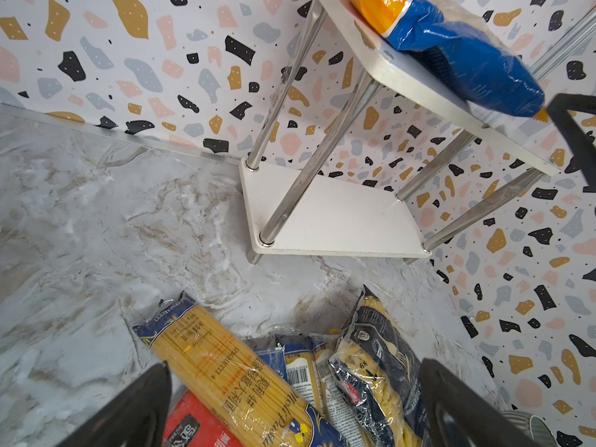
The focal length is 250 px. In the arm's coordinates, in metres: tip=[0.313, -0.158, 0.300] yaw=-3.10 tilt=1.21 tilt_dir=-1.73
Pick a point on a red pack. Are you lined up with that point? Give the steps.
Red pack: pixel (193, 429)
Going straight down, the gripper lands at: (181, 435)
Gap right in the picture: about 0.011 m
Gap up in the picture: about 0.005 m
Picture right, in the arm's axes = (cos(yaw), sin(yaw)) = (cos(-3.10), sin(-3.10)) = (-0.999, -0.042)
Picture up, in the arm's axes = (-sin(yaw), cos(yaw)) = (0.042, -0.999)
Move = gap right * picture right + gap up * picture up = 0.011 * (-0.999, -0.042) + 0.005 * (0.042, -0.999) = (-0.011, -0.005) m
Target = tip + move = (0.313, -0.158) + (-0.011, -0.005) = (0.302, -0.163) m
Distance to move = sqrt((-0.011)^2 + (-0.005)^2) = 0.012 m
Lined up (within 0.02 m)? 0.012 < 0.02, so yes
